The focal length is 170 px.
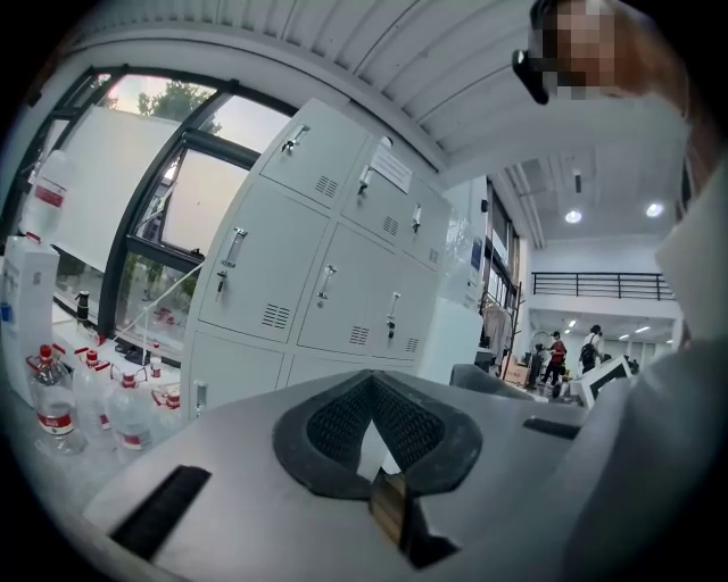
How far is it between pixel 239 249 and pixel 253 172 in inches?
9.46

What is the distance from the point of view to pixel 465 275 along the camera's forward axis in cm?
180.9

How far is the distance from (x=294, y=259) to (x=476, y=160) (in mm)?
1792

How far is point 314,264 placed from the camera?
1.688 feet

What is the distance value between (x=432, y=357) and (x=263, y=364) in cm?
71.2

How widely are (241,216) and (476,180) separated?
10.003ft

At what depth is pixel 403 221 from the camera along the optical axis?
27.55 inches

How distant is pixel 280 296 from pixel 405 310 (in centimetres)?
49.4

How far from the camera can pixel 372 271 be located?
626 mm

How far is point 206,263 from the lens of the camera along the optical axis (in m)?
0.35

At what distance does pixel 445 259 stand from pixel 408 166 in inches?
21.54

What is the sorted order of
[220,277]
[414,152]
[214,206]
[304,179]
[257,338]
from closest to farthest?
[220,277] → [257,338] → [304,179] → [214,206] → [414,152]

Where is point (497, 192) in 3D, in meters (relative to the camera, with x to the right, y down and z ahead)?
(3.435, -2.549, 3.481)

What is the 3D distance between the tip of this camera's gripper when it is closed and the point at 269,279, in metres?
0.45

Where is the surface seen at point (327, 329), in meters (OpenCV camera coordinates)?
(-0.127, 0.128, 0.542)

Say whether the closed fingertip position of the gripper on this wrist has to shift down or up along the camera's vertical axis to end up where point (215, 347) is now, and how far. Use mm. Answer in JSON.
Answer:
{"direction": "down", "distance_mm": 104}

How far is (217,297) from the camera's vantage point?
37.3 cm

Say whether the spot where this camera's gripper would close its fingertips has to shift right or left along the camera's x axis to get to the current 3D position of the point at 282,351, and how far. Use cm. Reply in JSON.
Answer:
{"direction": "left", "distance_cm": 25.8}

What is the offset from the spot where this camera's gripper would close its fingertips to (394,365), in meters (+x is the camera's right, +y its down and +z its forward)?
(0.113, 0.274, 0.591)

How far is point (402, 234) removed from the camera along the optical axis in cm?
69.9

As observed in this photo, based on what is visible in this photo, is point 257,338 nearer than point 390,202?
Yes

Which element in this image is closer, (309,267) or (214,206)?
(309,267)

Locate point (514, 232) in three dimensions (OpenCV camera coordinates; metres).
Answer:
(4.921, -1.909, 4.485)

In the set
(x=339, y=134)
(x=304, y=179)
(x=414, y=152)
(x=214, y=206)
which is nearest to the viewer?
(x=304, y=179)

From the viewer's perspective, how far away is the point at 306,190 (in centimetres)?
48.6

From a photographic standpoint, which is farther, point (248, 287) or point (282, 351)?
point (282, 351)

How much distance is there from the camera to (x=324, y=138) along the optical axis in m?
0.50
